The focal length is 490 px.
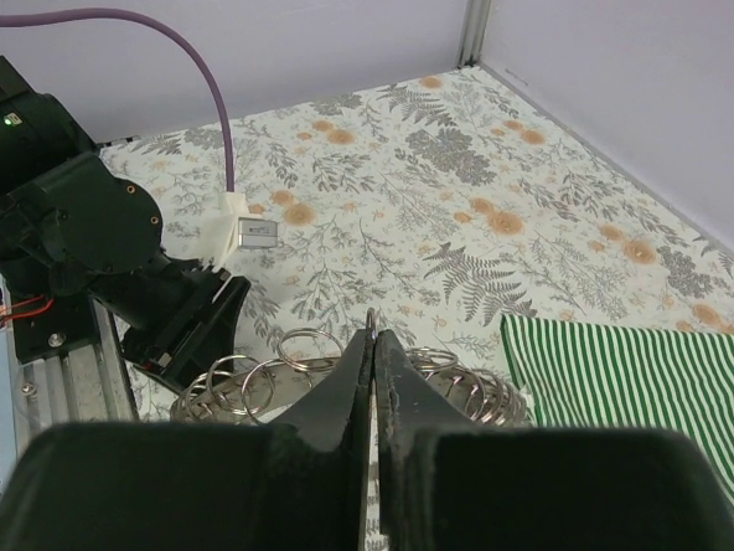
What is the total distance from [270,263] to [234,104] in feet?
1.264

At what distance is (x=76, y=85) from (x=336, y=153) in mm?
375

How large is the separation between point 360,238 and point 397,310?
11.5 cm

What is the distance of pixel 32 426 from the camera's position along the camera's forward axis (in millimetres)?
423

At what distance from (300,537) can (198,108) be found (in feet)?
2.780

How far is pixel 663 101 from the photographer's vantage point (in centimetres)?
65.3

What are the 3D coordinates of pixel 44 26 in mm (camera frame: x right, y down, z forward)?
(-417, -321, 632)

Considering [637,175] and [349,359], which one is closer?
[349,359]

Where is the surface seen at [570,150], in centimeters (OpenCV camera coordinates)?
(31.7, -19.4, 74.4)

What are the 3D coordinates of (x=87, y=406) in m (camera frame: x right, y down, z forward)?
(-0.252, 0.118, 0.438)

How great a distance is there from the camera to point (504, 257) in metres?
0.585

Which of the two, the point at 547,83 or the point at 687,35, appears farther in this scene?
the point at 547,83

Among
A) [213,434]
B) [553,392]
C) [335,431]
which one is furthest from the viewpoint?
[553,392]

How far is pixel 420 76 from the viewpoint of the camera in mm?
951

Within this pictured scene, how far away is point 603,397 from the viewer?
1.499ft

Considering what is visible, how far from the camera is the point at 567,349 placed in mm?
490

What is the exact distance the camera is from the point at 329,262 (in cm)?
56.6

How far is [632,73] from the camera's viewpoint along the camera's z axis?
680 millimetres

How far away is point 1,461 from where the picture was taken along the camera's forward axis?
40.3 cm

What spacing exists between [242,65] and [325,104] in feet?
0.469

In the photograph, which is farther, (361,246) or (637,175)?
(637,175)

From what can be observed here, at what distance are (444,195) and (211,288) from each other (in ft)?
1.238

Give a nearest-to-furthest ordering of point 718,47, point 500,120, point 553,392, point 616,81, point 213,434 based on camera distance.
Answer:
point 213,434 < point 553,392 < point 718,47 < point 616,81 < point 500,120
